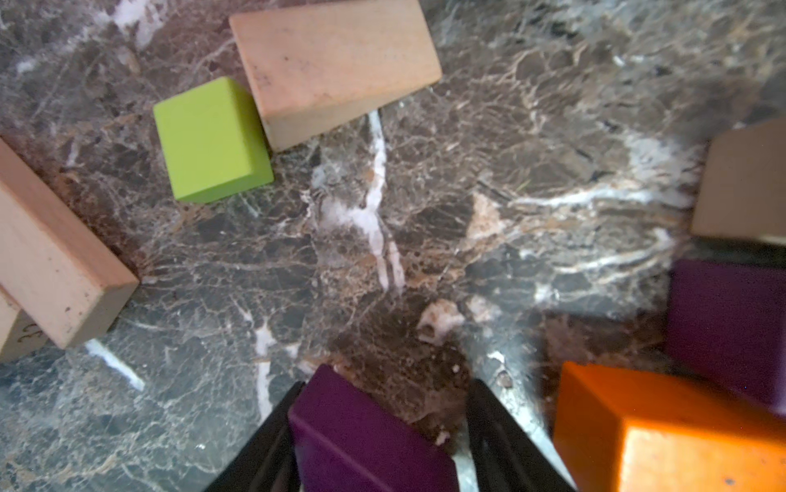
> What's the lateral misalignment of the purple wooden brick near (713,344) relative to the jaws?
Right by 3.4 in
